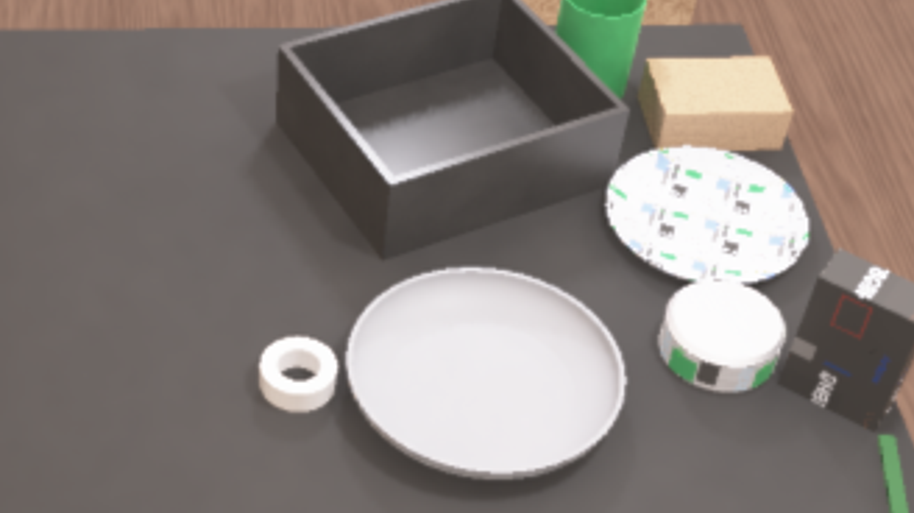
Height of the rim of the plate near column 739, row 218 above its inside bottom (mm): 13
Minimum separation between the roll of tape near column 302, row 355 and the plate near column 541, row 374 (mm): 8
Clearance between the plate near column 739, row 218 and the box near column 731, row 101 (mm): 12
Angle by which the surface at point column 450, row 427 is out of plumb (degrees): 90
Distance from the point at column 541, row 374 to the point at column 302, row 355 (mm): 171
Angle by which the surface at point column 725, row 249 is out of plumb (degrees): 90
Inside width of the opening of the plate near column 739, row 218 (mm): 153
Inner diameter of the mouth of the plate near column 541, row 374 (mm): 187
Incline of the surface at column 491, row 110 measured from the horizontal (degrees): 0
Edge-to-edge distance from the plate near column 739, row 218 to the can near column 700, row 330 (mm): 16
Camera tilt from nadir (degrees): 47
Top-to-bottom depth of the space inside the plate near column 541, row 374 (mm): 24
